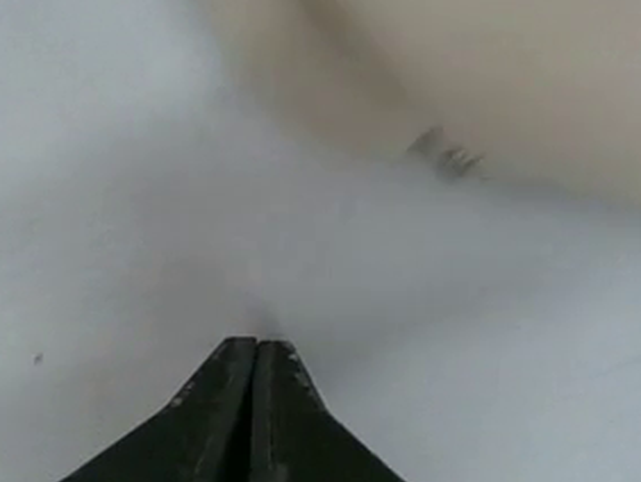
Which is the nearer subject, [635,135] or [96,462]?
[96,462]

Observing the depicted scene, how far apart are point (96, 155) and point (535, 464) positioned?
0.092m

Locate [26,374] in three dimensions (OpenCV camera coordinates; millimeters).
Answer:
(-56, 25, 164)

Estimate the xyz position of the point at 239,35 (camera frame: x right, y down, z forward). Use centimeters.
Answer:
(-1.3, -3.4, 14.5)

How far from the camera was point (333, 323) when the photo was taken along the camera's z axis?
0.151 metres

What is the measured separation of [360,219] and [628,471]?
60mm

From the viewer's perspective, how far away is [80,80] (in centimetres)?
15.2

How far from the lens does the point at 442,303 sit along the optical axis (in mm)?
147

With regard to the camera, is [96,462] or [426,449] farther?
[426,449]

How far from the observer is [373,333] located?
0.491ft

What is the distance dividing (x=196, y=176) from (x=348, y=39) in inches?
1.35

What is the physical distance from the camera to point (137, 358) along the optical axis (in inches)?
6.26

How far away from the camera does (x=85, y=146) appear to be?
0.154 metres

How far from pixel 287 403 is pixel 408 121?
0.181ft

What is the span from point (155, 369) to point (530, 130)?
0.077 metres

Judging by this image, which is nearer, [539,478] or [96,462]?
[96,462]

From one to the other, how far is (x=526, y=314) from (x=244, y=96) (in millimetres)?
58

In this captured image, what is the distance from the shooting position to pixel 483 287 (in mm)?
145

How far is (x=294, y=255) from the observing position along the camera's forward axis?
5.90 inches

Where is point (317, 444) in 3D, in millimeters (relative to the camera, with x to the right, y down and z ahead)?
(0, 22, 95)

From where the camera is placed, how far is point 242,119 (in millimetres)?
148
